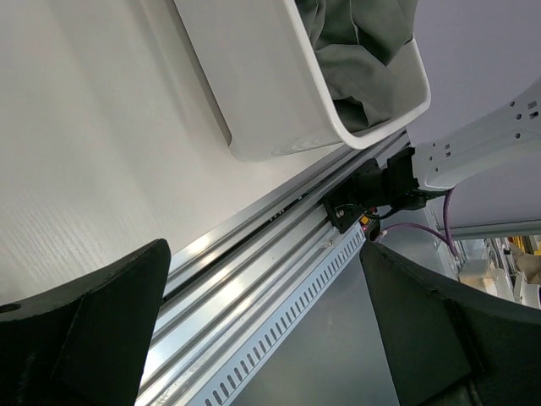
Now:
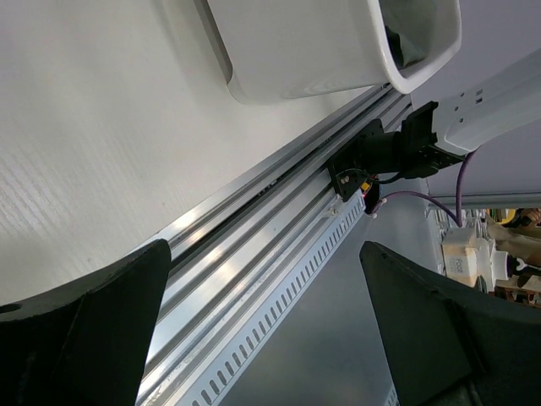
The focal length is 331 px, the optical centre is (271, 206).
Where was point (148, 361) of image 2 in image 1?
[157, 368]
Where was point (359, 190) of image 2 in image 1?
[358, 223]
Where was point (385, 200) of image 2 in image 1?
[385, 231]
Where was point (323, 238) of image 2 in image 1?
[321, 267]
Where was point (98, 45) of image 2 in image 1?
[124, 117]
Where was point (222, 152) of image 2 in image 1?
[223, 193]
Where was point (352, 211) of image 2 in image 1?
[350, 243]
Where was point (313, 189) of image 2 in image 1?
[309, 222]
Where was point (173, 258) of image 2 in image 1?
[181, 280]
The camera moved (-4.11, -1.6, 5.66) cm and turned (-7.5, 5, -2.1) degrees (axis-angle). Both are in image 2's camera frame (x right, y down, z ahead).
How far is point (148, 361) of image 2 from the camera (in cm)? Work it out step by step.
Match in image 1: (157, 368)
Lens distortion: small
Without the rotation = (157, 368) rotated by (7.5, -5, 2.1) degrees = (126, 317)
Shift in y = 317 - 361 = -44 px
Pixels from centre = 317 - 206 = 111 px
Depth = (focal length × move down - pixels from centre × move ahead) / shift = (331 × (-1.6) - 111 × 5.66) / (-44) = (-529.6 - 628.26) / (-44) = -1157.86 / (-44) = 26.3 cm
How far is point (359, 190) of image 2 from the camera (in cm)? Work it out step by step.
Match in image 1: (358, 223)
Lens distortion: small
Without the rotation = (358, 223) rotated by (7.5, -5, 2.1) degrees = (328, 182)
Shift in x = 328 - 359 = -31 px
Pixels from centre = 328 - 271 = 57 px
Depth = (focal length × move right - pixels from centre × move ahead) / shift = (331 × (-4.11) - 57 × 5.66) / (-31) = (-1360.41 - 322.62) / (-31) = -1683.03 / (-31) = 54.3 cm
